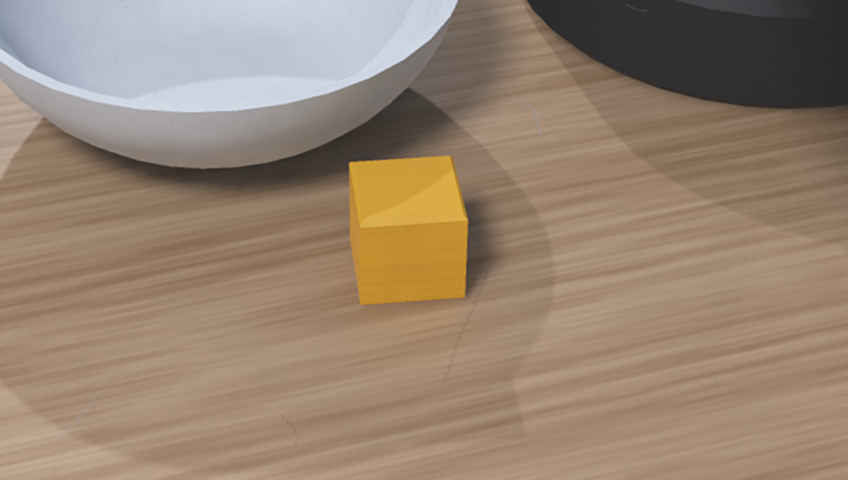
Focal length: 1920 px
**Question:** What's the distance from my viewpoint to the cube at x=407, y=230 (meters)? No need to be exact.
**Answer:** 0.44

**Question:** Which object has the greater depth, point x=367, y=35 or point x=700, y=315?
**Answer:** point x=367, y=35

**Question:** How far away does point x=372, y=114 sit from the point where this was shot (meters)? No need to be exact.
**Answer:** 0.47

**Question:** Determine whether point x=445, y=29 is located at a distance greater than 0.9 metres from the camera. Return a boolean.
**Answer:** False

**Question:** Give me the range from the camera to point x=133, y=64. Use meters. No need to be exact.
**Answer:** 0.52

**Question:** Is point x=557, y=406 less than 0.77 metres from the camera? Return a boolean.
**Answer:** True

